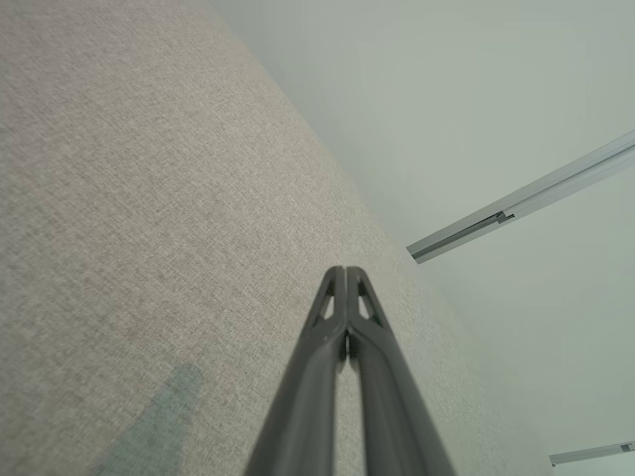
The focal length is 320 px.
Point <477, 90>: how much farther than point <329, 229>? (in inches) 11.5 in
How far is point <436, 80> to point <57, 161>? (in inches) 23.6 in
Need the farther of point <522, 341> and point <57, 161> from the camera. point <522, 341>
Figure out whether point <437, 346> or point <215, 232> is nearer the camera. point <215, 232>
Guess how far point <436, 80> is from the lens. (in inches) 22.7 in
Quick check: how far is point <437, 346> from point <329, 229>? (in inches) 6.8 in
